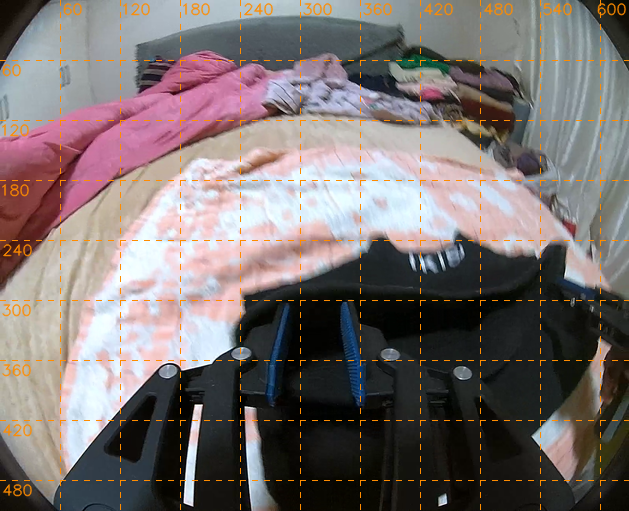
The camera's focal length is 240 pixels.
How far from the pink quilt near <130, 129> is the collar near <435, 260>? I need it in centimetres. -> 81.5
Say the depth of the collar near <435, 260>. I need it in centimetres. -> 26.5
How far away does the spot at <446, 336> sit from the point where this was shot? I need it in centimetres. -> 17.3
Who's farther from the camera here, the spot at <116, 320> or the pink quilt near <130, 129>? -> pink quilt near <130, 129>
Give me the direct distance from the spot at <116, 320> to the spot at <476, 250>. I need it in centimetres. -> 45.1
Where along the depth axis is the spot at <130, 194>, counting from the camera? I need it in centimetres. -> 40.4
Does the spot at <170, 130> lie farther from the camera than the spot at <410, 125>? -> no
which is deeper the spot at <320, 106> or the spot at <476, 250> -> spot at <320, 106>
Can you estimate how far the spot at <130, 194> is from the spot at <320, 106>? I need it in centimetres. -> 68.8
